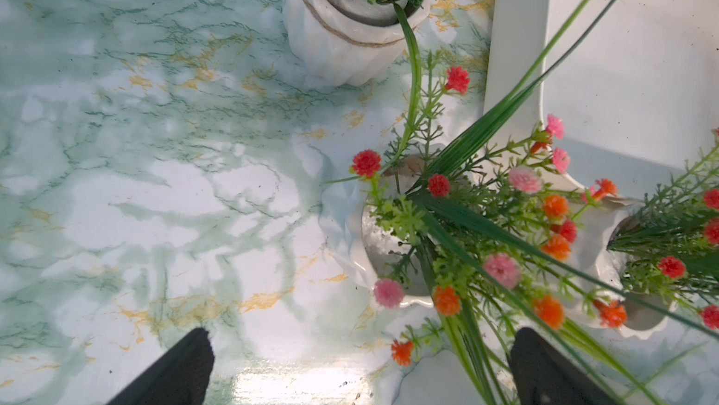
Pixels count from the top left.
Up or down, in the image from the gripper's camera, to point the fingers at the potted gypsophila at pixel [348, 31]?
Up, in the image.
how far till the fingertips are even with the potted gypsophila at pixel [348, 31]
Round it.
It's 0.12 metres.
